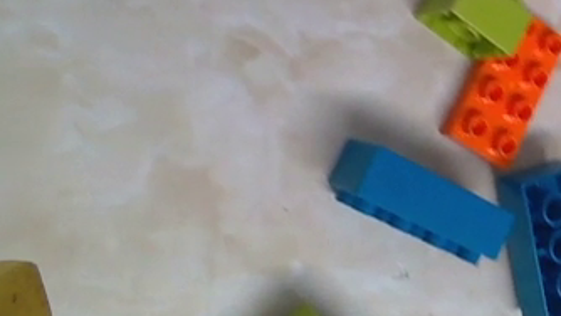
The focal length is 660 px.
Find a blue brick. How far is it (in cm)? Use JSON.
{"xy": [380, 184], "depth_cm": 23.1}
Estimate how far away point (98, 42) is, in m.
0.23
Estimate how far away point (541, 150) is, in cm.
29.4
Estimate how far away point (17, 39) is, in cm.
21.8
